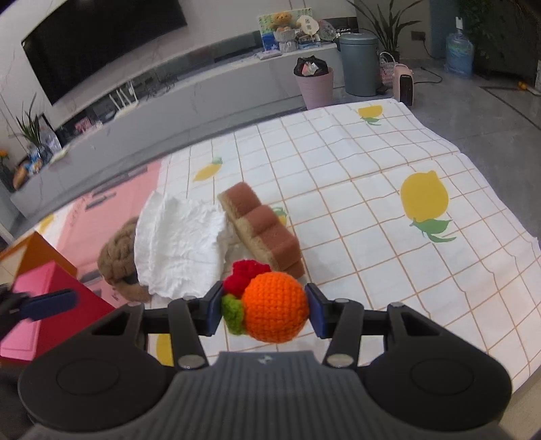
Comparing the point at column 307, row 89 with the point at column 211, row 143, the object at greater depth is the point at column 307, row 89.
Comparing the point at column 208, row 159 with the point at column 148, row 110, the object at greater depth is the point at column 148, row 110.
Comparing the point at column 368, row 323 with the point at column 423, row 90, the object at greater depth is the point at column 423, row 90.
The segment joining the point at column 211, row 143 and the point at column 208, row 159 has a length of six centimetres.
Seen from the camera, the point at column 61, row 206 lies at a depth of one hundred fifty centimetres.
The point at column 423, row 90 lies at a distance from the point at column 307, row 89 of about ninety-one centimetres.
